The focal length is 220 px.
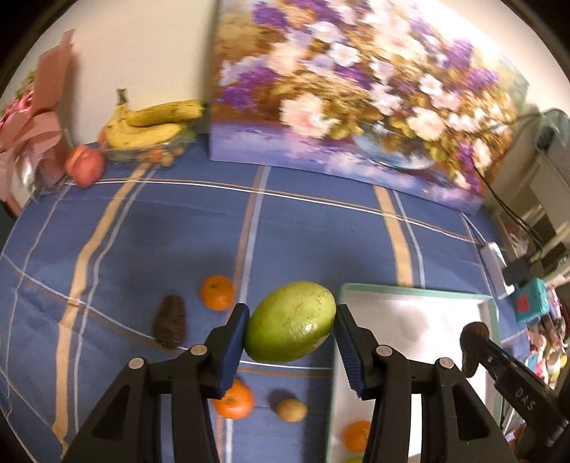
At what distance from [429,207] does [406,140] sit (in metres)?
0.147

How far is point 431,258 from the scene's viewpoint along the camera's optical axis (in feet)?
0.950

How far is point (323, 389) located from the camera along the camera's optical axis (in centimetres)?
18.8

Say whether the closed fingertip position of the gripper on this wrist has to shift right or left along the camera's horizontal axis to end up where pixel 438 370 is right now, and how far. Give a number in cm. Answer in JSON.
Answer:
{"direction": "right", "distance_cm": 5.5}

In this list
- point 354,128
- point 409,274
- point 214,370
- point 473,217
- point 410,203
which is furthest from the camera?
point 473,217

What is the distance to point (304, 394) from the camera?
18.3 centimetres

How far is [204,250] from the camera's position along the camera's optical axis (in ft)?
0.812

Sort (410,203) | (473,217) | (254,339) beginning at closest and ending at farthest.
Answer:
(254,339), (410,203), (473,217)

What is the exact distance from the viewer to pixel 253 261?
0.819 feet

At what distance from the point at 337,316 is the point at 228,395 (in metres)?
0.126

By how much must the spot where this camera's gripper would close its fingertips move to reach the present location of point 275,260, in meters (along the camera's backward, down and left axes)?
(-0.123, -0.023, 0.014)

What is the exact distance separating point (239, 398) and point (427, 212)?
0.415m

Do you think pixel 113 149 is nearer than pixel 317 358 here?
No

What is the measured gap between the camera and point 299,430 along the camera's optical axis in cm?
16.1

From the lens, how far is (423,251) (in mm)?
292

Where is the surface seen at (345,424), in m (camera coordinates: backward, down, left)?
(-0.166, 0.178, -0.058)

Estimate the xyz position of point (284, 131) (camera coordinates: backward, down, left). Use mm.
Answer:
(-304, -184, 5)

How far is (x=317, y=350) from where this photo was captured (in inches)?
8.22

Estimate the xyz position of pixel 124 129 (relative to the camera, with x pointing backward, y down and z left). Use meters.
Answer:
(-0.272, -0.222, 0.302)

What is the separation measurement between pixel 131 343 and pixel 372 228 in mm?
343

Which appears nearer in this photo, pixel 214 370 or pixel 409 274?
pixel 214 370

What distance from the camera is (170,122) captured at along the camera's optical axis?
0.285 m

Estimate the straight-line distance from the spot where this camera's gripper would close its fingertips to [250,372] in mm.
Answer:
109

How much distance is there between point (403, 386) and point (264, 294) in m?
0.190

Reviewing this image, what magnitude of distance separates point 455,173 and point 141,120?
23.66 inches

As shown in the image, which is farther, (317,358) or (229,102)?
(229,102)

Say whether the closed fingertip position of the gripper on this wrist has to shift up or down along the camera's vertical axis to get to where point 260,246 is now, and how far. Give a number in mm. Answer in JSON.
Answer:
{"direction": "up", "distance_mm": 39}
